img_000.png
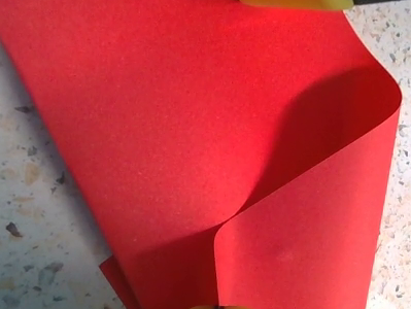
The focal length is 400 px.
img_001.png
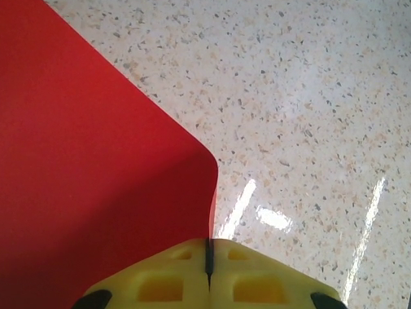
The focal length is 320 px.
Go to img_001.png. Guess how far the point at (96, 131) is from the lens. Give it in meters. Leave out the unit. 0.129
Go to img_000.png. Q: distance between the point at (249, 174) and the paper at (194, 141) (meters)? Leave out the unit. 0.018
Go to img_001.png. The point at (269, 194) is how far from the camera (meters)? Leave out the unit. 0.162
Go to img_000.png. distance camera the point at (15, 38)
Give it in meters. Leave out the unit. 0.083
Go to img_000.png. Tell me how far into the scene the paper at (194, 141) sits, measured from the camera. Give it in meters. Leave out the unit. 0.099
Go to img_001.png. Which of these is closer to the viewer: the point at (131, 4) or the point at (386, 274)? point at (131, 4)
